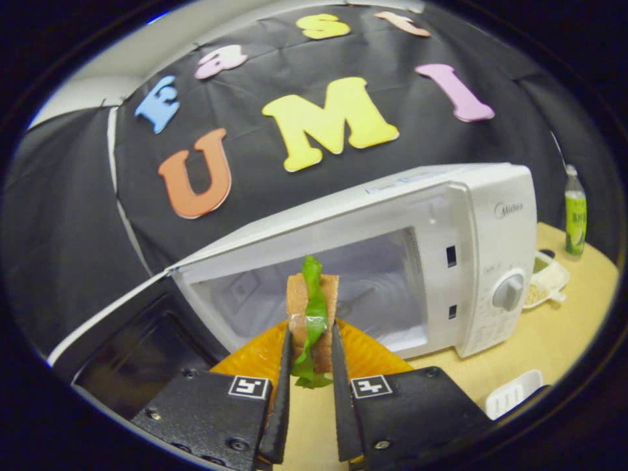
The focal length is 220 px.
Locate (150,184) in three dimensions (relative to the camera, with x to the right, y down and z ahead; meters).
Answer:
(-0.588, -0.217, 0.564)

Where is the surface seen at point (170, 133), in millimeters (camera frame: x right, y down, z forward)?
(-511, -427, 531)

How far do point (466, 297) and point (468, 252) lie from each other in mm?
59

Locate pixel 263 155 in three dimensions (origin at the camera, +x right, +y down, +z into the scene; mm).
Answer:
(-149, -276, 578)

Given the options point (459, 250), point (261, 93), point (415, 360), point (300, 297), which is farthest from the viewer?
point (261, 93)

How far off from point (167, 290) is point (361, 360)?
25.0 centimetres

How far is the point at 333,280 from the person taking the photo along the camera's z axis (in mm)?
141

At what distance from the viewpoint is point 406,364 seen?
2.86 inches

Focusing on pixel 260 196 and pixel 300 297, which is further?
pixel 260 196

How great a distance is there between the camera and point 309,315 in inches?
4.74

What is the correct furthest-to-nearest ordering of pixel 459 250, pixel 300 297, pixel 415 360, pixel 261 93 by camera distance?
1. pixel 261 93
2. pixel 415 360
3. pixel 459 250
4. pixel 300 297

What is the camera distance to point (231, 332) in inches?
10.90

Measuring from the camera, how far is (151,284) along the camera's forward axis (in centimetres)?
19.1

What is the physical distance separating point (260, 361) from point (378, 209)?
150 millimetres

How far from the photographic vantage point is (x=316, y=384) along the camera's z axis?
104 millimetres

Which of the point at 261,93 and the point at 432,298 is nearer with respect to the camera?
the point at 432,298

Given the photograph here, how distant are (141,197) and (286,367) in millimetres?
823

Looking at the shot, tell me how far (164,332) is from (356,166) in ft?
1.934

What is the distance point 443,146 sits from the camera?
464mm

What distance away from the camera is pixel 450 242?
162 mm

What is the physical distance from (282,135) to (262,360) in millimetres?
643

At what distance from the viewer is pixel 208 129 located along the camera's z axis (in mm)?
546

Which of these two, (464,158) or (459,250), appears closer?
(459,250)
